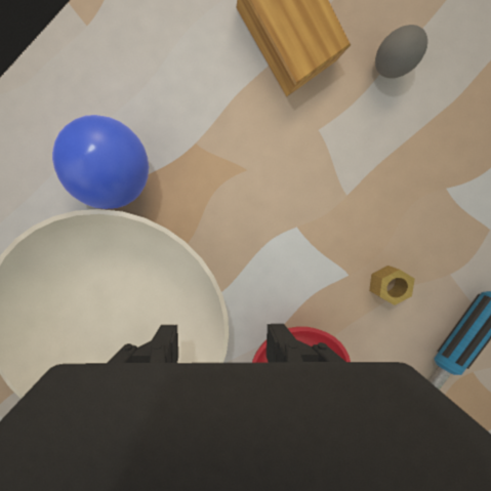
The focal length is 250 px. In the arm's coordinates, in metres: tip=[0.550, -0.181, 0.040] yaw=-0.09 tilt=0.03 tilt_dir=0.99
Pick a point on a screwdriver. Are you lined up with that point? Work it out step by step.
Screwdriver: at (466, 338)
Spot straight below the gripper: (220, 322)
Offset right in the picture ≈ 0.201 m
Offset up in the picture ≈ -0.024 m
Picture right, in the arm's axes = (cos(yaw), sin(yaw)) = (cos(-0.09), sin(-0.09)) = (0.996, -0.090)
Picture up, in the arm's axes = (-sin(yaw), cos(yaw)) = (0.090, 0.996)
Move = offset right × picture right + offset up × picture up = 0.201 × (0.996, -0.090) + (-0.024) × (0.090, 0.996) = (0.198, -0.042) m
Target = tip + move = (0.550, -0.181) + (0.198, -0.042) = (0.748, -0.223) m
Length of the move = √(0.198² + (-0.042)²) = 0.202 m
Lined up (within 0.02 m)? 0.202 ≥ 0.02, so no
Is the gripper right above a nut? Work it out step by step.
Nut: at (399, 287)
Spot straight below the gripper: (220, 322)
Offset right in the picture ≈ 0.147 m
Offset up in the picture ≈ 0.016 m
Picture right, in the arm's axes = (cos(yaw), sin(yaw)) = (cos(-0.09), sin(-0.09)) = (0.996, -0.090)
Picture up, in the arm's axes = (-sin(yaw), cos(yaw)) = (0.090, 0.996)
Move = offset right × picture right + offset up × picture up = 0.147 × (0.996, -0.090) + 0.016 × (0.090, 0.996) = (0.148, 0.003) m
Target = tip + move = (0.550, -0.181) + (0.148, 0.003) = (0.698, -0.178) m
Length of the move = √(0.148² + 0.003²) = 0.148 m
Lined up (within 0.02 m)? 0.148 ≥ 0.02, so no
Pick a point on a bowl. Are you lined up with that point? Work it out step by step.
Bowl: at (97, 295)
Spot straight below the gripper: (220, 322)
Offset right in the picture ≈ -0.099 m
Offset up in the picture ≈ 0.011 m
Picture right, in the arm's axes = (cos(yaw), sin(yaw)) = (cos(-0.09), sin(-0.09)) = (0.996, -0.090)
Picture up, in the arm's axes = (-sin(yaw), cos(yaw)) = (0.090, 0.996)
Move = offset right × picture right + offset up × picture up = -0.099 × (0.996, -0.090) + 0.011 × (0.090, 0.996) = (-0.098, 0.020) m
Target = tip + move = (0.550, -0.181) + (-0.098, 0.020) = (0.452, -0.161) m
Length of the move = √((-0.098)² + 0.020²) = 0.100 m
Lined up (within 0.02 m)? 0.100 ≥ 0.02, so no
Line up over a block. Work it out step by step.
Block: at (291, 23)
Spot straight below the gripper: (220, 322)
Offset right in the picture ≈ 0.044 m
Offset up in the picture ≈ 0.194 m
Picture right, in the arm's axes = (cos(yaw), sin(yaw)) = (cos(-0.09), sin(-0.09)) = (0.996, -0.090)
Picture up, in the arm's axes = (-sin(yaw), cos(yaw)) = (0.090, 0.996)
Move = offset right × picture right + offset up × picture up = 0.044 × (0.996, -0.090) + 0.194 × (0.090, 0.996) = (0.061, 0.189) m
Target = tip + move = (0.550, -0.181) + (0.061, 0.189) = (0.611, 0.008) m
Length of the move = √(0.061² + 0.189²) = 0.199 m
Lined up to begin with (within 0.02 m)? 0.199 ≥ 0.02, so no
